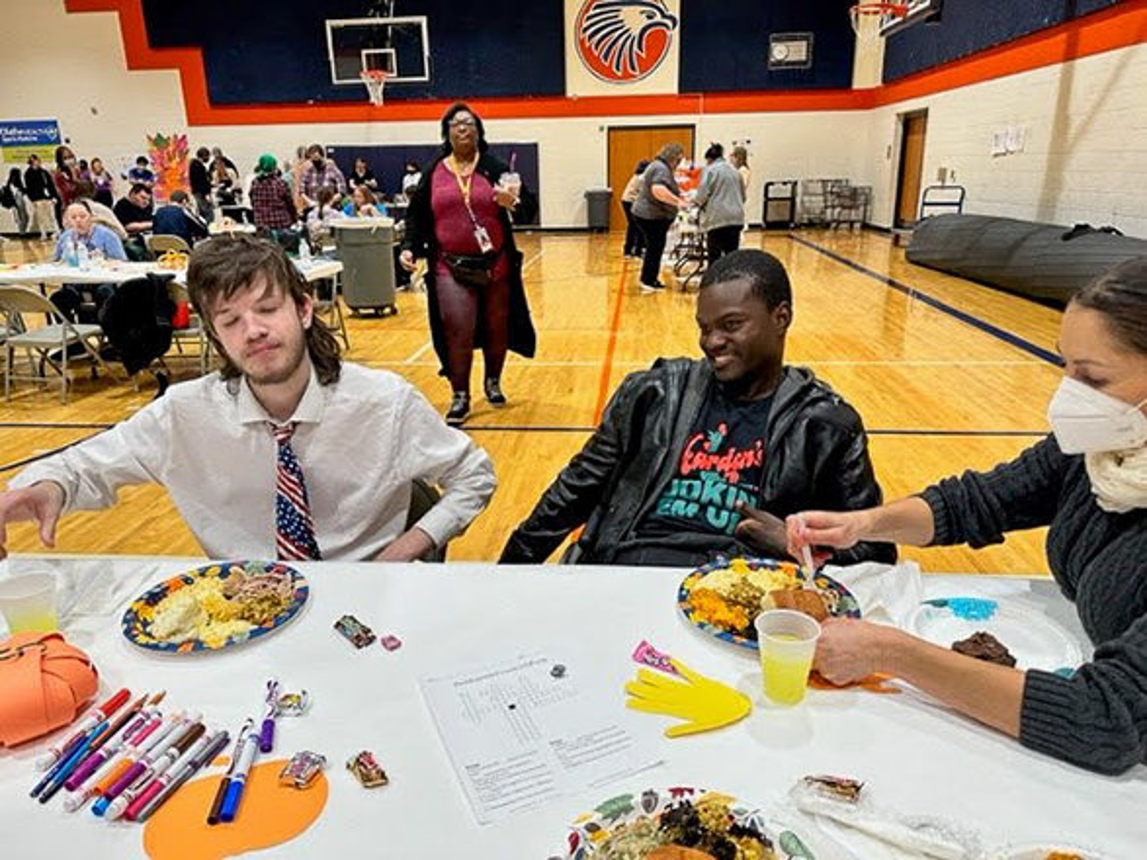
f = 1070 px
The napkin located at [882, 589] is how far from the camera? About 141.0 cm.
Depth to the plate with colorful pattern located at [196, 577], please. About 144.0 cm.
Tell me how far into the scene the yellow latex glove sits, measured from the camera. About 117.7 cm.
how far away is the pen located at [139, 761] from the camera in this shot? About 108.7 cm.
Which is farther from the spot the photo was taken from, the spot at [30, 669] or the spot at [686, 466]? The spot at [686, 466].
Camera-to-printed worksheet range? About 113.6 cm.
